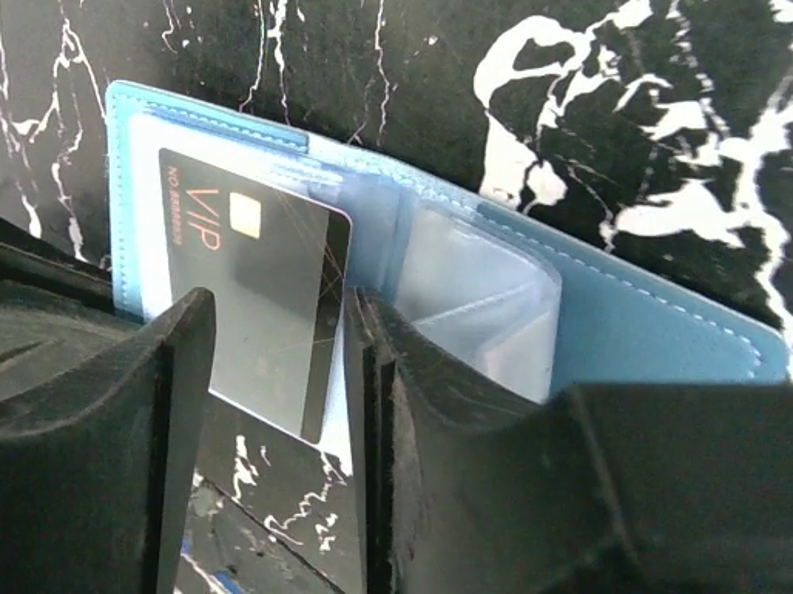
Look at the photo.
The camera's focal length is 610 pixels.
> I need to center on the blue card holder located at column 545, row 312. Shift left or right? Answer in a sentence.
In this image, the blue card holder sits on the gripper's right.
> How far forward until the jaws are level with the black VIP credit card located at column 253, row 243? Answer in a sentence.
Measured along the approach axis, the fingertips are short of the black VIP credit card by 1.2 cm.
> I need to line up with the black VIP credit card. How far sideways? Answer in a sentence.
The lateral offset of the black VIP credit card from the gripper fingertips is 0.6 cm left.
